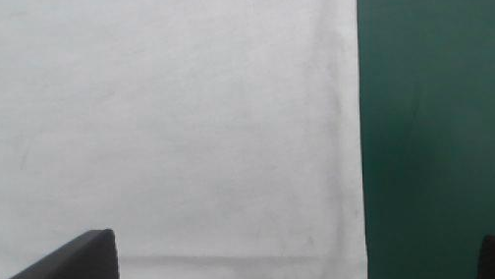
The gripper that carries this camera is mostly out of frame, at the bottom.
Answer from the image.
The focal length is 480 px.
How far in front of the tool tip does the cloth seen at (170, 92) sit along the tool axis, ignoring sideways offset? Use a full sentence. In the gripper's forward direction, the gap from the tips to the cloth seen at (170, 92) measures 10.7 cm.
The gripper should point straight at the cloth seen at (170, 92). How far must it move in each in-plane direction? Use a full sentence. To aim the arm at the cloth seen at (170, 92), jog it 5.7 cm to the left and 1.6 cm up.
